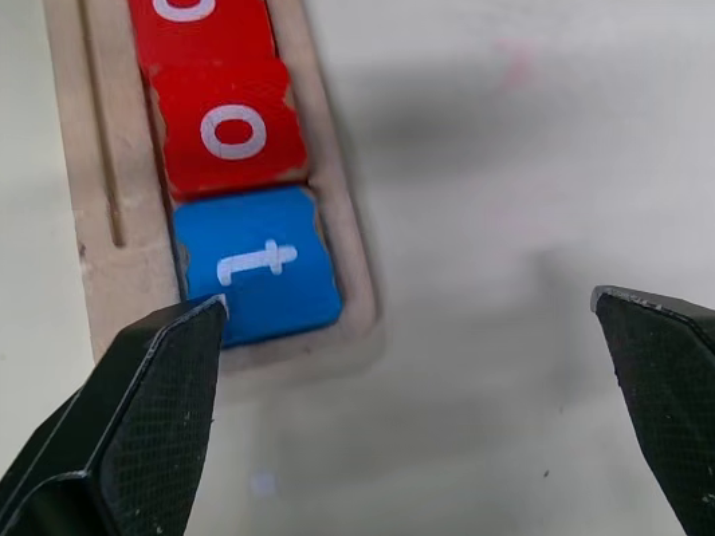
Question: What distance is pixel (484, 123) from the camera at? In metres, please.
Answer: 0.153 m

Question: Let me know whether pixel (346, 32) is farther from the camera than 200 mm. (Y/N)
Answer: N

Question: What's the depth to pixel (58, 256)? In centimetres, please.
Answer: 12.4 cm

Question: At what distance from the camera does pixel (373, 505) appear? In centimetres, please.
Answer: 12.1 cm

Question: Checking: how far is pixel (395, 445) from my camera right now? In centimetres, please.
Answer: 12.5 cm

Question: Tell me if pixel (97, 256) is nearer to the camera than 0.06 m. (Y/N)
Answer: N

